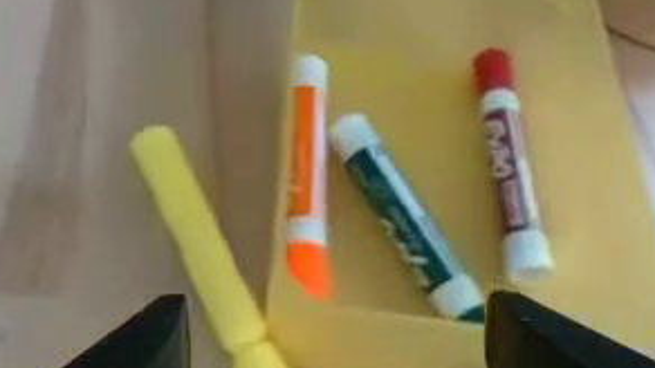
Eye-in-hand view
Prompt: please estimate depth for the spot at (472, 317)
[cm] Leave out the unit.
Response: 27.3

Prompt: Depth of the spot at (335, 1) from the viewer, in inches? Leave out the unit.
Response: 13.2

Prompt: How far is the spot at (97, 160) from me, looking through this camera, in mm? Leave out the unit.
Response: 288

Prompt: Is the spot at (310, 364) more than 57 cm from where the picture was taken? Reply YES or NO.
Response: NO

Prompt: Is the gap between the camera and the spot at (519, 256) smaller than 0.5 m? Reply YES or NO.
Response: YES

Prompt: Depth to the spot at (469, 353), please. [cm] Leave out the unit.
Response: 23.1

